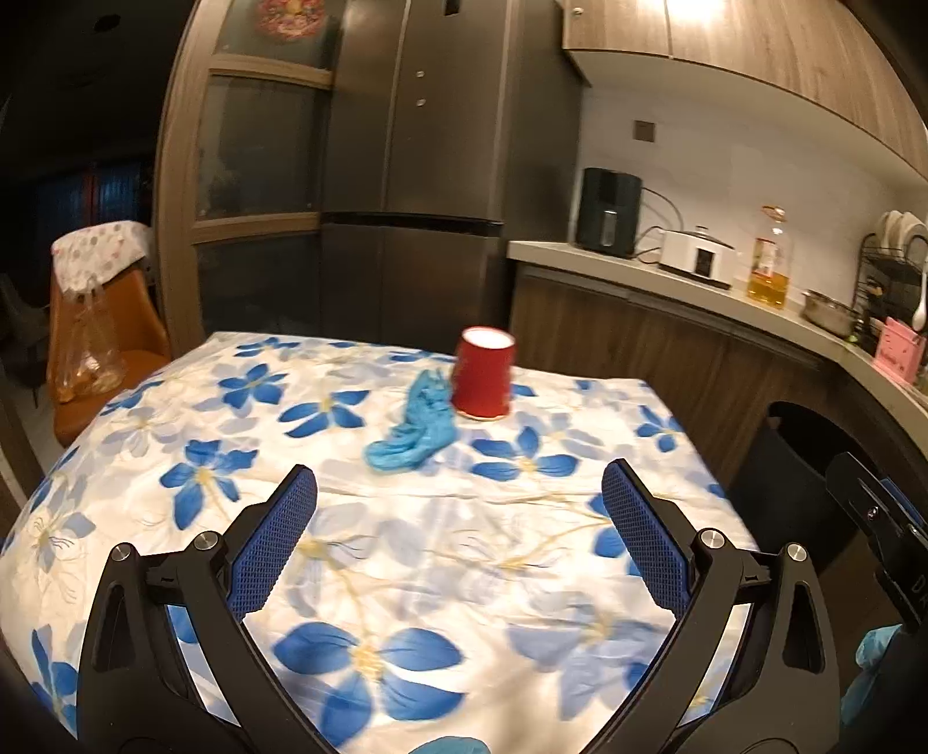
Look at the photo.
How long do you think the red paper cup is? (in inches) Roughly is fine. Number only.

4

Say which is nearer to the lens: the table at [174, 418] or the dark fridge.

table

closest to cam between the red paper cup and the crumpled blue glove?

crumpled blue glove

